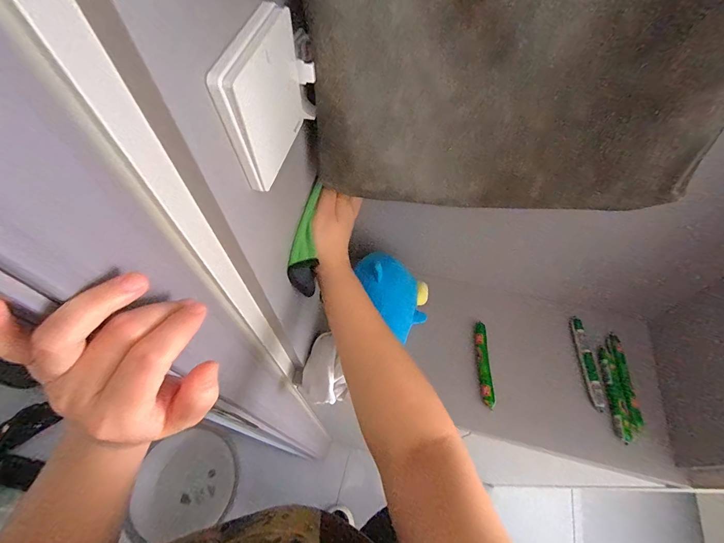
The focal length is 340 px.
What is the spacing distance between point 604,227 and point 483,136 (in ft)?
1.228

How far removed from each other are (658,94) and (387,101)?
7.82 inches

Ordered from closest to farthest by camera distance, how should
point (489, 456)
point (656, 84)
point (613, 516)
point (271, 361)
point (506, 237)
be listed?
point (656, 84)
point (271, 361)
point (506, 237)
point (489, 456)
point (613, 516)

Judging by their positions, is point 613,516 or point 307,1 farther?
point 613,516

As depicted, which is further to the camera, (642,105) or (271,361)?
(271,361)

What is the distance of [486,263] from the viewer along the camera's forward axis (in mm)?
655

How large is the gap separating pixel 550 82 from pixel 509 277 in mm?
416

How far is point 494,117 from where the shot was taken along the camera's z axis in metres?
0.306

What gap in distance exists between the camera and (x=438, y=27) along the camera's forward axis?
0.821ft

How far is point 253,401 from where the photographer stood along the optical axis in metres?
0.449

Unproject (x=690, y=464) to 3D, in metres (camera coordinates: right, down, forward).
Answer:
(0.451, 0.265, 0.473)

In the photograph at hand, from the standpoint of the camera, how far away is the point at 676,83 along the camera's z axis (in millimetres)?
241

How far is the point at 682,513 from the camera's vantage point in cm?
114.0

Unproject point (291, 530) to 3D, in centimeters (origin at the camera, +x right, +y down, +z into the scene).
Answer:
(-5.0, 18.5, 24.6)

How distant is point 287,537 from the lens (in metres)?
0.240

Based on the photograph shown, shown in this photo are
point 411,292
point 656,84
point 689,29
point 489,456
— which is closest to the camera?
point 689,29

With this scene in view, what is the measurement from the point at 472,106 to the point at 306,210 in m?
0.190

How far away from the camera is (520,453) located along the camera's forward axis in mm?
1178

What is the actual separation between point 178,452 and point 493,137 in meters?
1.594

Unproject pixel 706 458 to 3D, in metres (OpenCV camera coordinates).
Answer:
(0.454, 0.246, 0.454)

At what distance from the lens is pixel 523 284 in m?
0.627

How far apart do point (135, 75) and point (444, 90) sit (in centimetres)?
22.6

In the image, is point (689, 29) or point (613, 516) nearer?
point (689, 29)
